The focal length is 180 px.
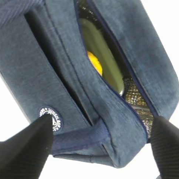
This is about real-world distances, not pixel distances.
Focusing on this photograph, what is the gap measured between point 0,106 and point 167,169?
27.8 centimetres

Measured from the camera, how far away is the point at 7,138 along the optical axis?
30.3 centimetres

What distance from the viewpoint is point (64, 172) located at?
1.114ft

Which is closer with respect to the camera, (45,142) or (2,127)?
(45,142)

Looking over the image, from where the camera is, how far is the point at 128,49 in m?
0.207

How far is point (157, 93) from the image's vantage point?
8.27 inches

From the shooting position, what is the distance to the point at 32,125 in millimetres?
101

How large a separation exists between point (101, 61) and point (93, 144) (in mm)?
147

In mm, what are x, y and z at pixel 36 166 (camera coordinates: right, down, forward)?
(-25, 36, 90)

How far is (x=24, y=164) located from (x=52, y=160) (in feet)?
0.906

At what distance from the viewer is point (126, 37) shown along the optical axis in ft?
0.662

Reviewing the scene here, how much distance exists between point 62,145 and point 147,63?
13.1cm

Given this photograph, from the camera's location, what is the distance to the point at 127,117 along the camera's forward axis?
0.574ft

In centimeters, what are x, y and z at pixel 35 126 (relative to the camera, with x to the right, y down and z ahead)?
(-2.8, 1.9, 9.9)

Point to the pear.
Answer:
(94, 63)

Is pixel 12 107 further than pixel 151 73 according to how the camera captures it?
Yes

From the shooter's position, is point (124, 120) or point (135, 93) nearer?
point (124, 120)

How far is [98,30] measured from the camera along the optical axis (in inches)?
10.72
